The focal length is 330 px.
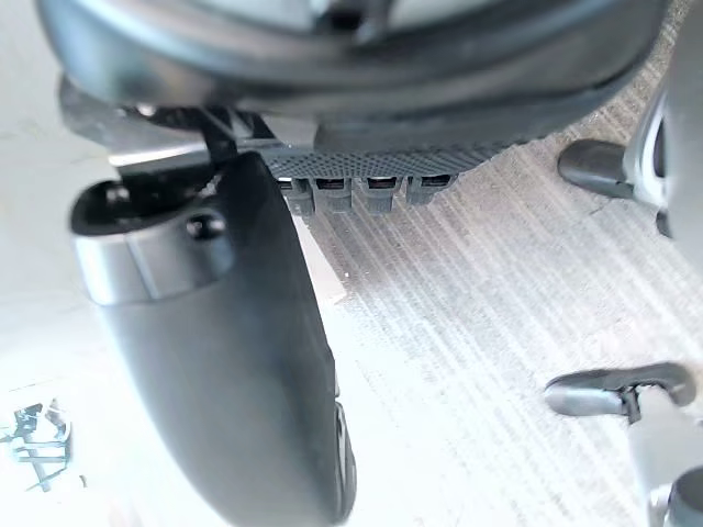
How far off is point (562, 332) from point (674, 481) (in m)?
0.228

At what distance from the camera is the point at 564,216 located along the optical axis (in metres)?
0.524

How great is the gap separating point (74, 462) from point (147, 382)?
2.017m

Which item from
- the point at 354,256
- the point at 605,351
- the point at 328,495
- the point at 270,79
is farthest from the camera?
the point at 354,256

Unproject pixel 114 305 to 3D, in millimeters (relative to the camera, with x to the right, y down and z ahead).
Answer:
(-35, 5, 47)

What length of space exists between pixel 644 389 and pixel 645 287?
0.501ft

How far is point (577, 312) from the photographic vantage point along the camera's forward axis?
524 millimetres

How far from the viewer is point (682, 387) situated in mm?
469

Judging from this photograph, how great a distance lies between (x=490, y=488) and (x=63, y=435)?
176.3cm

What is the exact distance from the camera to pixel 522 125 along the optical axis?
63 mm

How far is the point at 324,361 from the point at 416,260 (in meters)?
0.578

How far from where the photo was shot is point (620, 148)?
1.545ft

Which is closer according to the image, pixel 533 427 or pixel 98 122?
pixel 98 122

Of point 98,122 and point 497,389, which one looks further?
point 497,389

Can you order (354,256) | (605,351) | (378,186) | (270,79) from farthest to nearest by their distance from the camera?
(354,256)
(605,351)
(378,186)
(270,79)

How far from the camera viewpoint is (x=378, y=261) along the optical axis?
2.205 feet

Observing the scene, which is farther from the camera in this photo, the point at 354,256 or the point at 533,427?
the point at 354,256

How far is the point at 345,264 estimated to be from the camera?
710mm

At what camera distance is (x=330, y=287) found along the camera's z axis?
66.4 cm

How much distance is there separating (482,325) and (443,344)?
0.082 m

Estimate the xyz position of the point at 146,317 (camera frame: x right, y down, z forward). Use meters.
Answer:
(-0.031, 0.007, 0.049)

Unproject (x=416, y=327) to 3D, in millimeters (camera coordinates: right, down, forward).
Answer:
(116, 116, 646)

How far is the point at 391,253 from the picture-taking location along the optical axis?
0.658m
